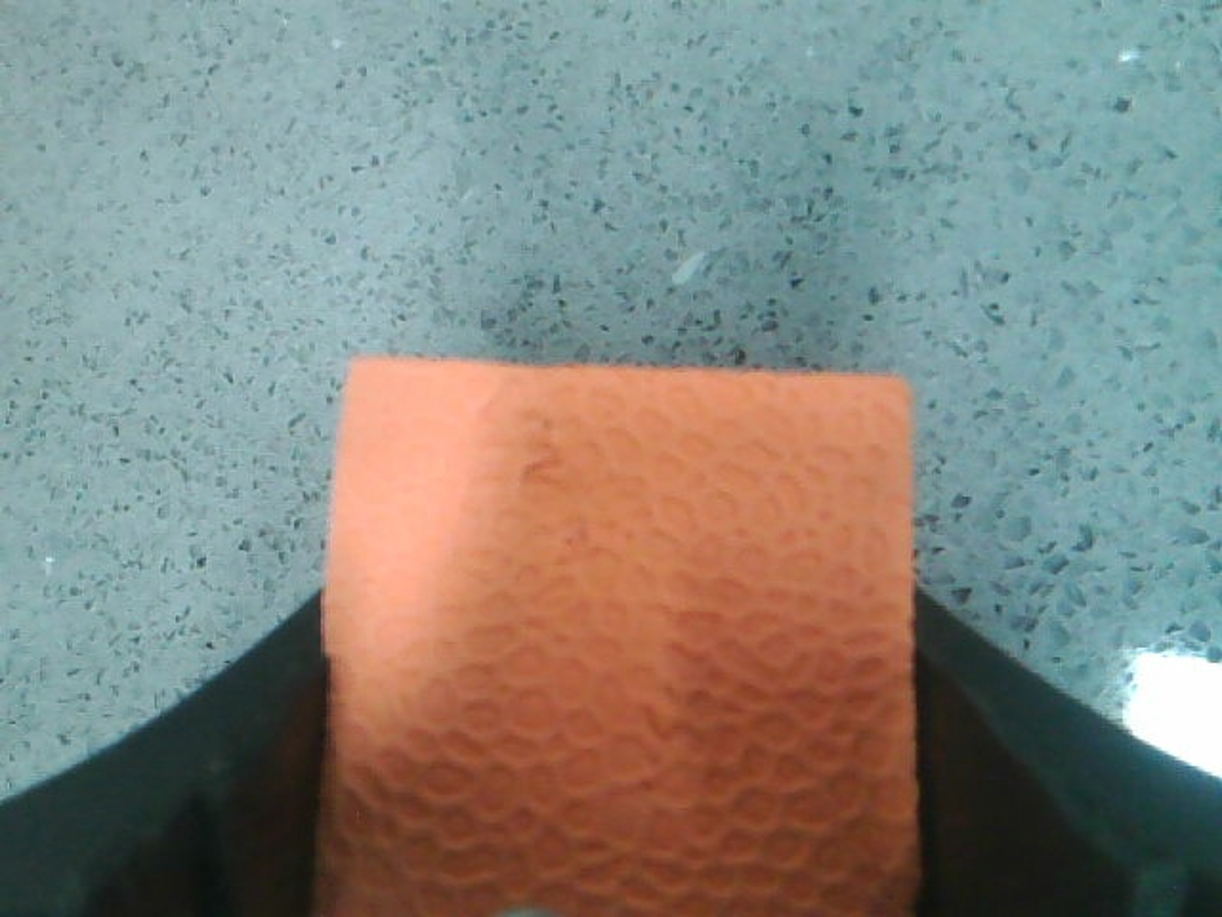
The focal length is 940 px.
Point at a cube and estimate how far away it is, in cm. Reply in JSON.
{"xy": [623, 631], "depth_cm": 8.8}
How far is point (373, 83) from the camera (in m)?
0.193
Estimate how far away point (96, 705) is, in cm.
17.8
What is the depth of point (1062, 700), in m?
0.081
